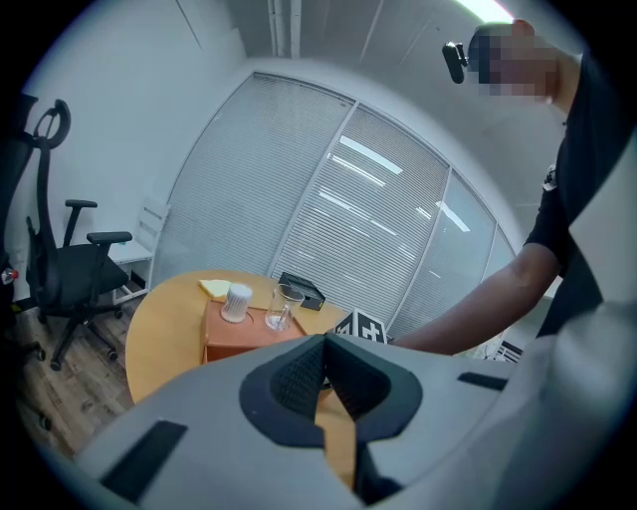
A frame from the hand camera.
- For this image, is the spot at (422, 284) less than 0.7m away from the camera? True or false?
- false
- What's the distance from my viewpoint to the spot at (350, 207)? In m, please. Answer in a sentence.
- The spot at (350, 207) has a depth from the camera of 1.070m.
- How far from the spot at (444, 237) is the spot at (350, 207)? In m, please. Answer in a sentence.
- The distance separating the spot at (350, 207) and the spot at (444, 237) is roughly 0.965m.
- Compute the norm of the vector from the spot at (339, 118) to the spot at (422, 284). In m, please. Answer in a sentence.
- The actual distance between the spot at (339, 118) and the spot at (422, 284) is close to 1.622m.
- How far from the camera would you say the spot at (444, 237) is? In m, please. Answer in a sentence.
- In camera coordinates, the spot at (444, 237) has a depth of 1.173m.
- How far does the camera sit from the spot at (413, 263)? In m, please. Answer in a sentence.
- The camera sees the spot at (413, 263) at a depth of 1.161m.
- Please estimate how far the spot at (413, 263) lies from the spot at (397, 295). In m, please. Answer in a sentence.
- Measured in 3D, the distance from the spot at (413, 263) to the spot at (397, 295) is 0.305m.
